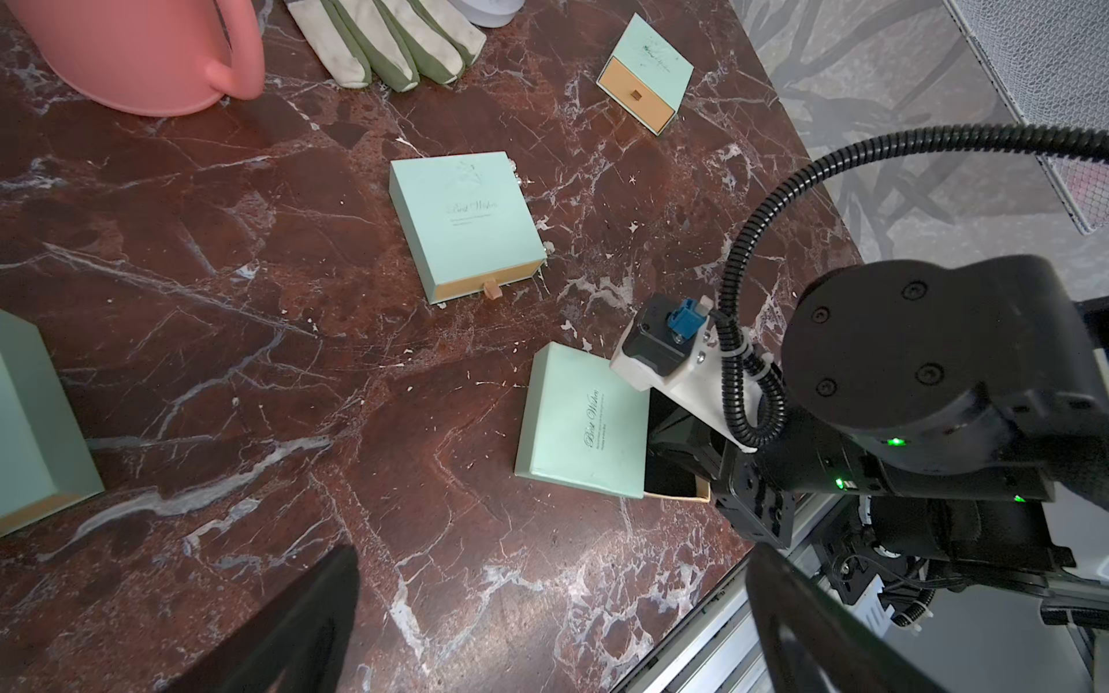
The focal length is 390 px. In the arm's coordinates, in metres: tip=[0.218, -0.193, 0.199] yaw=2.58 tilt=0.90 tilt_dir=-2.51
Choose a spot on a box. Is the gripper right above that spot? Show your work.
Box: pixel (468, 224)
Where the gripper would land: (432, 522)
Error right in the image ≈ 0.000 m
Error up in the image ≈ 0.193 m
Image right, in the arm's axes = (cos(yaw), sin(yaw)) = (cos(2.58), sin(2.58)) = (-0.846, 0.533)
Image up, in the arm's axes = (-sin(yaw), cos(yaw)) = (-0.533, -0.846)
Move = error right × image right + error up × image up = 0.000 × (-0.846, 0.533) + 0.193 × (-0.533, -0.846) = (-0.103, -0.163) m
Goal = tip + move = (0.218, -0.193) + (-0.103, -0.163) = (0.115, -0.356) m
Length of the move = √((-0.103)² + (-0.163)²) = 0.193 m
Lined up (within 0.02 m)? 0.193 ≥ 0.02, so no
